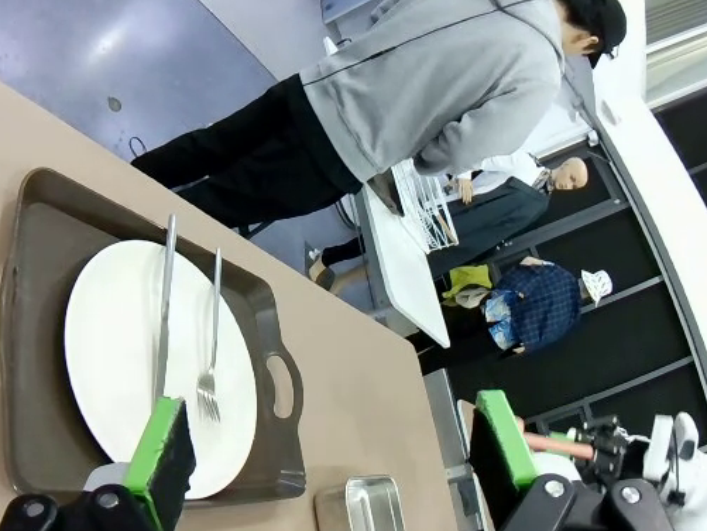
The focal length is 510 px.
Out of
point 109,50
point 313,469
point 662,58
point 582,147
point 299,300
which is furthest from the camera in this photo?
point 582,147

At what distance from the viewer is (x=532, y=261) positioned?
3274mm

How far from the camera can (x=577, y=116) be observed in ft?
14.792

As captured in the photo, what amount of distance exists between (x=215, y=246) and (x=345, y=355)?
0.355 meters

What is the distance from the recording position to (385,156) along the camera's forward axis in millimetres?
1141

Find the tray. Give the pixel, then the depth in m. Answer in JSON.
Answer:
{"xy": [31, 343], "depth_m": 0.341}

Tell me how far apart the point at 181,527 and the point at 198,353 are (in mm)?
180

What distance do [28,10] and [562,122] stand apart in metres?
4.494

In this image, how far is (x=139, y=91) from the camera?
191.3 cm

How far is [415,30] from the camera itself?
1.024 metres

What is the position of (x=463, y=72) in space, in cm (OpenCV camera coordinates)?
(23.3, -40.1, 100.4)

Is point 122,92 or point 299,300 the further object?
point 122,92

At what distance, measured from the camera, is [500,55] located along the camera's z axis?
974 mm

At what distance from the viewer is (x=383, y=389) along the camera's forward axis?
1.005 meters

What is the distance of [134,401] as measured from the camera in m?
0.406

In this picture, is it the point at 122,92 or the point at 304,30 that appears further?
the point at 304,30

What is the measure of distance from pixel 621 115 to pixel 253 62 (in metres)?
3.450

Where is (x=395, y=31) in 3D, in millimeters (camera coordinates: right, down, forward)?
(98, -513, 1045)
